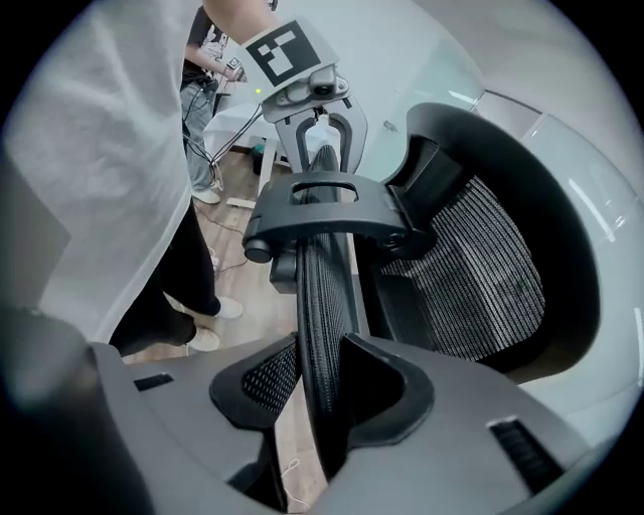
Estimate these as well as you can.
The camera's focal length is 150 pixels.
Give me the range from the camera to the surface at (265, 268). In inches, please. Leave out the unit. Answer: 38
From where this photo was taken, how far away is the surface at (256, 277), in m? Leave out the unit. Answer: 0.92
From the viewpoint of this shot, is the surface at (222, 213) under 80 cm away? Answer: no
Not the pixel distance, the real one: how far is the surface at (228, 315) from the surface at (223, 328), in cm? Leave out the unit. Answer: 8
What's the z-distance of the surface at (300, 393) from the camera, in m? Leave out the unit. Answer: 0.66
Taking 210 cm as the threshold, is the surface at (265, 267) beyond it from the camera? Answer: no
